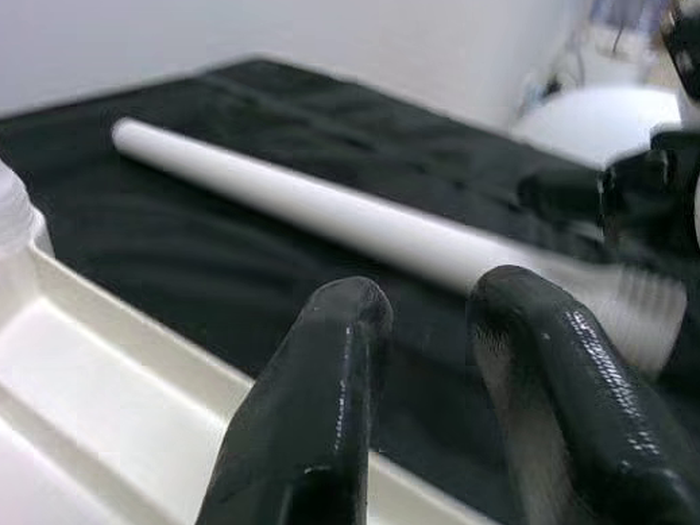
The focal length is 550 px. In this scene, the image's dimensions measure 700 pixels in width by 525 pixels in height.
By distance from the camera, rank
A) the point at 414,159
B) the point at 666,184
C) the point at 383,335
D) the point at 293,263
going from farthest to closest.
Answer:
the point at 414,159, the point at 293,263, the point at 666,184, the point at 383,335

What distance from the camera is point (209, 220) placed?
0.40 m

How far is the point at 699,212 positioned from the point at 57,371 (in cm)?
29.2

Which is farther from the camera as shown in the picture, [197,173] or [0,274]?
[197,173]

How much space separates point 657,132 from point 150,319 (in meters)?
0.28

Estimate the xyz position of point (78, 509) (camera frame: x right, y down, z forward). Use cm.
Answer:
(-10.5, 9.6, 21.9)

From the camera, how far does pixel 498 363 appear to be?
85 millimetres

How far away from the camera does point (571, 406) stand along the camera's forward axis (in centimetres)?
6.1

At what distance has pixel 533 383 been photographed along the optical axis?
6.9 cm

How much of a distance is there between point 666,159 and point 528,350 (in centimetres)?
20.2

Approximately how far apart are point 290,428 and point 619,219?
0.24 meters

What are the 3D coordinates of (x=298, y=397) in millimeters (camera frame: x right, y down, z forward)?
(-6, 16, 64)

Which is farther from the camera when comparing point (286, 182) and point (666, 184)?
point (286, 182)

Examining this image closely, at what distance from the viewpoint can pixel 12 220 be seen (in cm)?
26.5

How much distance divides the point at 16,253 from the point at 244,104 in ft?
1.21

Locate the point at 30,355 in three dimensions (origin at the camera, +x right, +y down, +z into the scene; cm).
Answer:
(-15.2, 4.4, 27.1)

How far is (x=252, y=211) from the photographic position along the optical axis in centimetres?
41.5

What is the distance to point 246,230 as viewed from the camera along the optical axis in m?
0.40

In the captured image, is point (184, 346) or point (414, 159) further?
point (414, 159)

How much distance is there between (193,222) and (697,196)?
315mm

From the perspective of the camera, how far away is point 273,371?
0.07 m

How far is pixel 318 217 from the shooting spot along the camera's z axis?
379 mm

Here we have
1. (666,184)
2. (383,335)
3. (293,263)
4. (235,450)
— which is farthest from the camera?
(293,263)
